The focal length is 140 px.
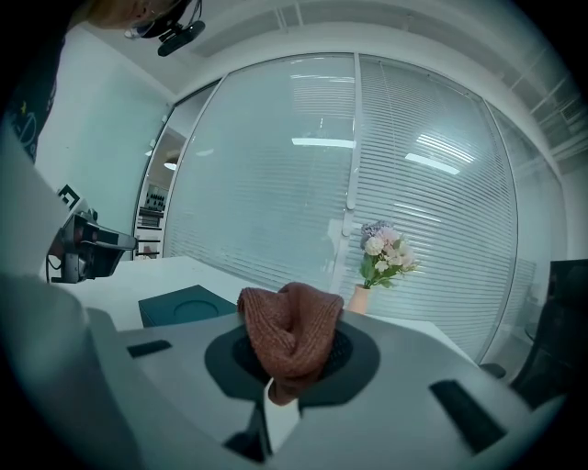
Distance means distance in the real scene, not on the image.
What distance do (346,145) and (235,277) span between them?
2.344ft

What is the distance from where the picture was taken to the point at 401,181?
16.41 inches

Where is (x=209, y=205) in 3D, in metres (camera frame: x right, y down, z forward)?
(-0.448, -0.146, 0.640)

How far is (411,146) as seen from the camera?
1.331 ft

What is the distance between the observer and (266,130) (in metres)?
0.582

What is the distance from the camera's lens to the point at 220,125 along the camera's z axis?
2.190 feet

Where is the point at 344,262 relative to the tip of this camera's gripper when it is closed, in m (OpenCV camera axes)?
(0.172, 0.049, 0.346)

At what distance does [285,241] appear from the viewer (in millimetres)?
528

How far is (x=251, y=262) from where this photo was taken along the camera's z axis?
1.849ft

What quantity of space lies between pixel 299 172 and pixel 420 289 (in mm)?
640

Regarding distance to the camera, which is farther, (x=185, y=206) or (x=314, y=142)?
(x=185, y=206)

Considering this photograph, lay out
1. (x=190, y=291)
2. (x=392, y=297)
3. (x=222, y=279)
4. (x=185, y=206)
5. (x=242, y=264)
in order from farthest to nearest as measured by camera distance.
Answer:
(x=185, y=206), (x=242, y=264), (x=222, y=279), (x=392, y=297), (x=190, y=291)

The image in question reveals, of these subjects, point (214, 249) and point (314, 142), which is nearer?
point (314, 142)

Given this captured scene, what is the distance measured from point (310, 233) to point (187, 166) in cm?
90.2

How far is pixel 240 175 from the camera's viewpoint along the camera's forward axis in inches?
23.74

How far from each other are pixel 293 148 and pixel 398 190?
1.474 feet

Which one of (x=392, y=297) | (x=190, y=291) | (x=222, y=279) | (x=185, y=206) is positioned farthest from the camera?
(x=185, y=206)

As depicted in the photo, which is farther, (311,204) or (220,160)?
(220,160)

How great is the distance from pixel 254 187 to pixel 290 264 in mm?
365

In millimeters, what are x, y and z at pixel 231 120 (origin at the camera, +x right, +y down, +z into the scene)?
(-387, -675, 647)

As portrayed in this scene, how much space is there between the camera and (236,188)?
0.604m

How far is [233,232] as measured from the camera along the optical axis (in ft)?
1.950

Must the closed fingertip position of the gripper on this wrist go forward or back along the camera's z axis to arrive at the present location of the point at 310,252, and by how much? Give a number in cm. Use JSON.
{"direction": "forward", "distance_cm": 39.3}

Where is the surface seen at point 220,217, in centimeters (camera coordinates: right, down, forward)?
(-37.2, -7.9, 62.0)

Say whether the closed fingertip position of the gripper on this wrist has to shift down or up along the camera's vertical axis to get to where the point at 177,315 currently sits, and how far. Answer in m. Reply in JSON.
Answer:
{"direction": "down", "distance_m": 0.080}

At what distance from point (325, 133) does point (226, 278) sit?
0.735 meters

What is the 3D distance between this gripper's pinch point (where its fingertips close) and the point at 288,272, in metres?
0.423
